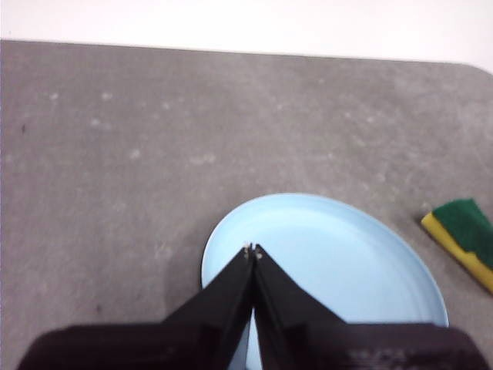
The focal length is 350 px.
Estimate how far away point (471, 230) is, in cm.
36.6
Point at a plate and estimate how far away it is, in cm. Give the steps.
Position in the image: (332, 270)
Edges: (214, 229), (436, 284)
Size in the image = √((436 − 214)² + (284 − 229)²) = 229 px
True size ≈ 20.2 cm
Depth = focal length × true size ÷ size in the image = 350 × 20.2 ÷ 229 = 30.9 cm
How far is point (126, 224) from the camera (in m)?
0.322
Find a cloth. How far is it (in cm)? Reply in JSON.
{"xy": [467, 236], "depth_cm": 36.5}
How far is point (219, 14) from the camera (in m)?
0.660
